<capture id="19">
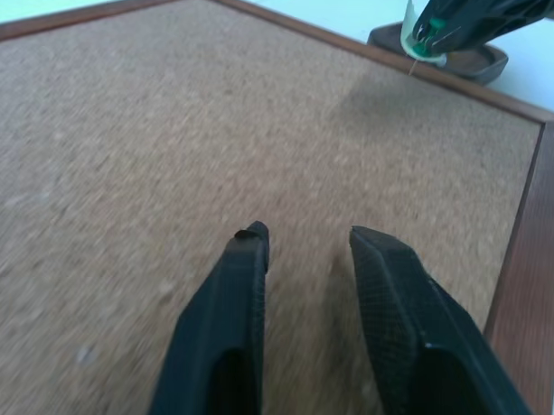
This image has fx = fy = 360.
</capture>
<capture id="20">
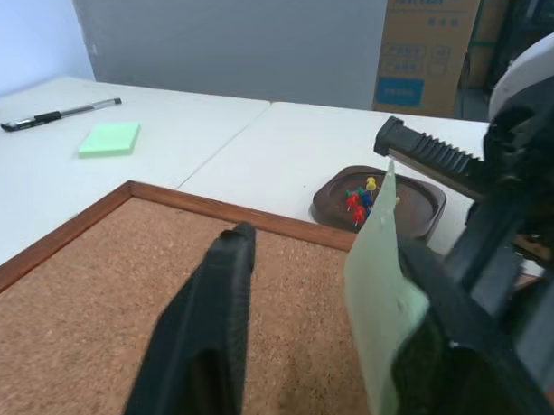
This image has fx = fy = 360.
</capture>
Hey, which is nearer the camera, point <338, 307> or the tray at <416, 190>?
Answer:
Point <338, 307>.
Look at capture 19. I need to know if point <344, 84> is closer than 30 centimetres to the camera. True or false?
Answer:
True.
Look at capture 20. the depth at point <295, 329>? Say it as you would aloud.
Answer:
Eighteen centimetres.
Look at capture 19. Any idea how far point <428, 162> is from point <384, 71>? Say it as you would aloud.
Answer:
Nine centimetres.
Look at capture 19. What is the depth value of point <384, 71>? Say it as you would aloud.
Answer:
Twenty-two centimetres.
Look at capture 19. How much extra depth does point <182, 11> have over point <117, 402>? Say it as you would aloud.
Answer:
Eighteen centimetres.
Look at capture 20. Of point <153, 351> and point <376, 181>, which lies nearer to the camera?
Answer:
Point <153, 351>.
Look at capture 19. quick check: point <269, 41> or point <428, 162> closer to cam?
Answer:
Point <428, 162>.
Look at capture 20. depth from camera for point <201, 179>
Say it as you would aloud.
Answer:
Thirty-three centimetres.
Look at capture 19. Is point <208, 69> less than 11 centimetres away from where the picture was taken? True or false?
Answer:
False.
